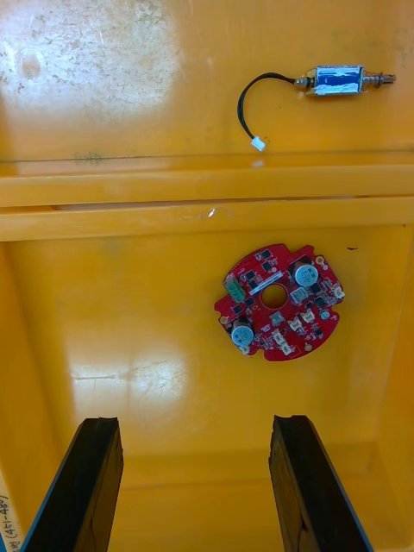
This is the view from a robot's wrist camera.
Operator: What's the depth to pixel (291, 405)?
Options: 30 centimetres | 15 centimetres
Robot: 30 centimetres
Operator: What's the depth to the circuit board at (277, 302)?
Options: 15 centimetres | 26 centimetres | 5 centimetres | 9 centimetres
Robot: 26 centimetres
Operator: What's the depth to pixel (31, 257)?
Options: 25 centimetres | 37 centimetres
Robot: 25 centimetres
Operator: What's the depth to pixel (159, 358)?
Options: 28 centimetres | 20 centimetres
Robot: 28 centimetres
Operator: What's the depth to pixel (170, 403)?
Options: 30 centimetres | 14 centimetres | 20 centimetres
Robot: 30 centimetres
